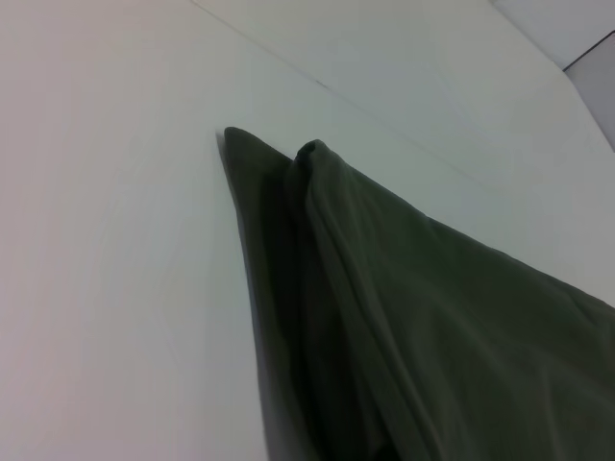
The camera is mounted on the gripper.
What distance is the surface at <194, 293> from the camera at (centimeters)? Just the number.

21.2

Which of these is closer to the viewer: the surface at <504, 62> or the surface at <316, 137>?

surface at <316, 137>

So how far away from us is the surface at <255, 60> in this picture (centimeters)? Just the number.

33.9

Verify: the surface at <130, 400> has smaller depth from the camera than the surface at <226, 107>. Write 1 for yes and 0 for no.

1

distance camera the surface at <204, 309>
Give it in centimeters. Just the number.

21.1

